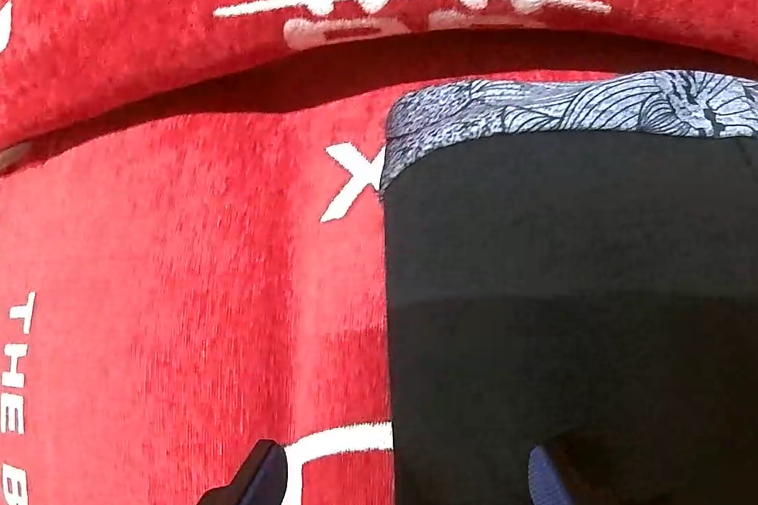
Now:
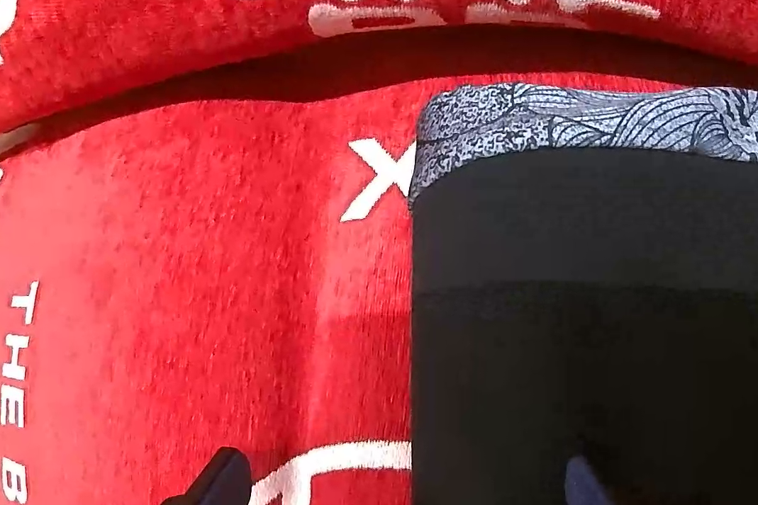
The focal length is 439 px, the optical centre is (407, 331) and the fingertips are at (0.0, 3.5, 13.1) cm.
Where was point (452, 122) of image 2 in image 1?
[415, 119]
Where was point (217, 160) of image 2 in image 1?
[203, 171]
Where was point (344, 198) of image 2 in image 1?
[323, 200]
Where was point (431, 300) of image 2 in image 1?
[402, 288]
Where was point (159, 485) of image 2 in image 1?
[156, 483]
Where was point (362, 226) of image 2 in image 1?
[341, 225]
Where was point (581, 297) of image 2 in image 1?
[541, 276]
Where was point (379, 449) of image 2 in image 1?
[365, 432]
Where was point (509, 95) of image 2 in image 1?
[467, 91]
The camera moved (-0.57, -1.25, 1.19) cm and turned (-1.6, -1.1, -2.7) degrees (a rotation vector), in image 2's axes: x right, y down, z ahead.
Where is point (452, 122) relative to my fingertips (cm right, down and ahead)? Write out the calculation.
In image 1: (415, 119)
Lens distortion: too large to triangulate
Depth by eye ≈ 14.3 cm
Right of the camera ≈ 1.6 cm
Down from the camera ≈ -7.4 cm
From the fingertips = (right, down, depth) - fingertips = (1.6, -7.4, 14.3) - (0.0, 3.5, 13.1) = (1.6, -10.9, 1.2) cm
Would the fingertips close on that exact spot? no
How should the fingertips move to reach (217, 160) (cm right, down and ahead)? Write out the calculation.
In image 1: (203, 171)
Lens distortion: too large to triangulate
Depth by eye ≈ 23.0 cm
Right of the camera ≈ -11.4 cm
Down from the camera ≈ -10.2 cm
From the fingertips = (right, down, depth) - fingertips = (-11.4, -10.2, 23.0) - (0.0, 3.5, 13.1) = (-11.4, -13.7, 9.9) cm
Would the fingertips close on that exact spot? no
